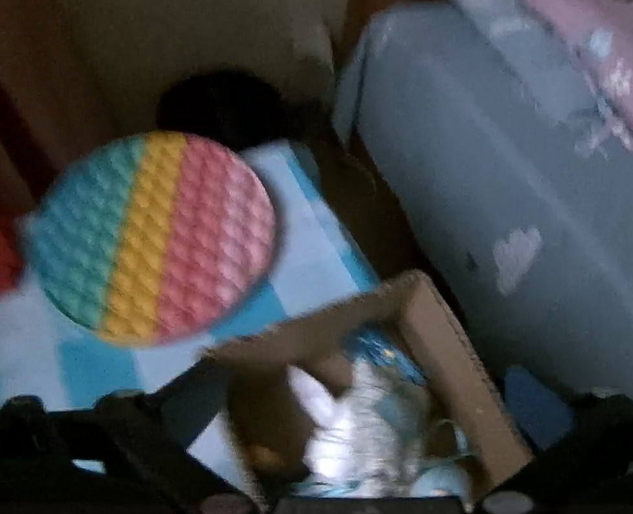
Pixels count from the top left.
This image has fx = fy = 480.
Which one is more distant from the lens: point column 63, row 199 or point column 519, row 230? point column 519, row 230
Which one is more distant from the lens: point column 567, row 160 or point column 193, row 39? point column 193, row 39
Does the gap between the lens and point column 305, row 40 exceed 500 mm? yes
